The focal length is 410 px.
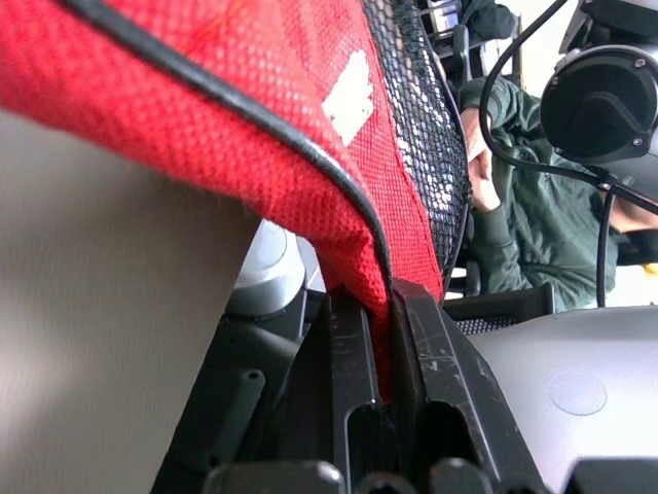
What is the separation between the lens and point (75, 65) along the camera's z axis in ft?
0.152

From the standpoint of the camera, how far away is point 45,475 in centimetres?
7.8

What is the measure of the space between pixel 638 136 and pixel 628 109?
0.016m

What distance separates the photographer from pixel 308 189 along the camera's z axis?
61 millimetres

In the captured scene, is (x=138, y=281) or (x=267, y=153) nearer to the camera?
(x=267, y=153)

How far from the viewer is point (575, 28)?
249 mm

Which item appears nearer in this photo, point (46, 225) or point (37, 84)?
point (37, 84)

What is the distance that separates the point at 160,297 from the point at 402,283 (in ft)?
0.192

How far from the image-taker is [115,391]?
3.49 inches

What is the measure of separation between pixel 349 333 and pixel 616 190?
0.912ft

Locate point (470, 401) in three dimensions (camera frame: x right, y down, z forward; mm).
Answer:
(21, 23, 61)

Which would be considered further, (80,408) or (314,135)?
(80,408)

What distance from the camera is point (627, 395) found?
0.495 feet

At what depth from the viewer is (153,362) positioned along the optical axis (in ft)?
0.314

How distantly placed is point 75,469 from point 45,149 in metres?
0.066

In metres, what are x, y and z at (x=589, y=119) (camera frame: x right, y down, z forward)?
(0.149, -0.074, 0.229)

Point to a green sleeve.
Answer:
[496, 253]

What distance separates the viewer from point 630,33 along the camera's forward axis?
0.730 ft
